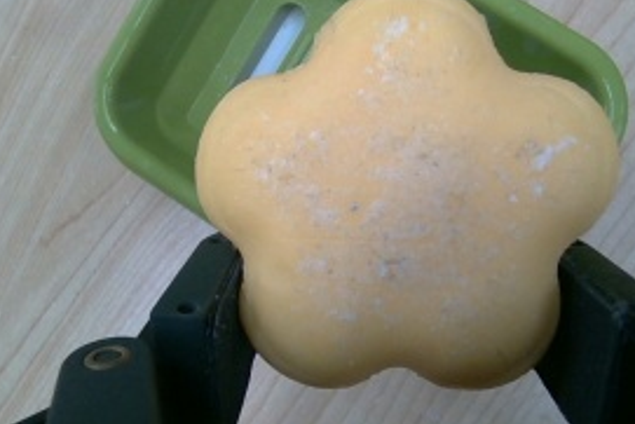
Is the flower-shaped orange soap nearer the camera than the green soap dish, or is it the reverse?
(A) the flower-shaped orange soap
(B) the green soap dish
(A)
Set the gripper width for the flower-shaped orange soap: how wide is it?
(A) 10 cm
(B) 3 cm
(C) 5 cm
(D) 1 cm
(C)
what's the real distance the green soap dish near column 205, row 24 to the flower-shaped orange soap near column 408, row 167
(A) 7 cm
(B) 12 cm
(B)
